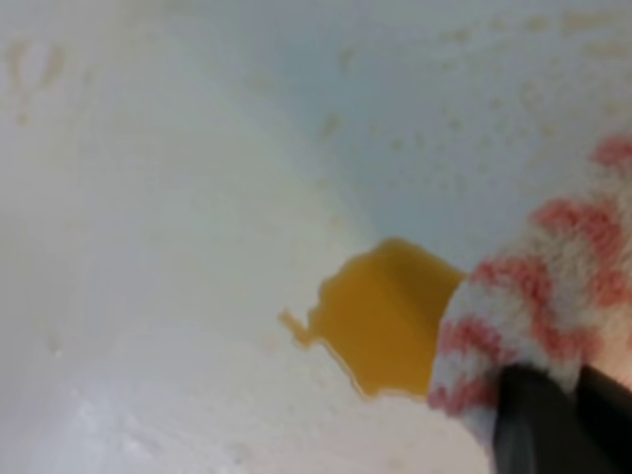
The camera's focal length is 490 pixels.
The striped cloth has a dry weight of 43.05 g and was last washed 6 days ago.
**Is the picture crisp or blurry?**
The picture is blurry, with soft edges throughout.

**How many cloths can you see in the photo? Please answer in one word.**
One

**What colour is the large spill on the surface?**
The large spill is a yellowish-orange brown.

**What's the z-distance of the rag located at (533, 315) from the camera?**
4 inches

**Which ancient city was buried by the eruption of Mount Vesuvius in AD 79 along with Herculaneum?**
Pompeii

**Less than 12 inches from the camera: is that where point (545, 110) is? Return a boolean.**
True

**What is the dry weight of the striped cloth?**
43.05 g

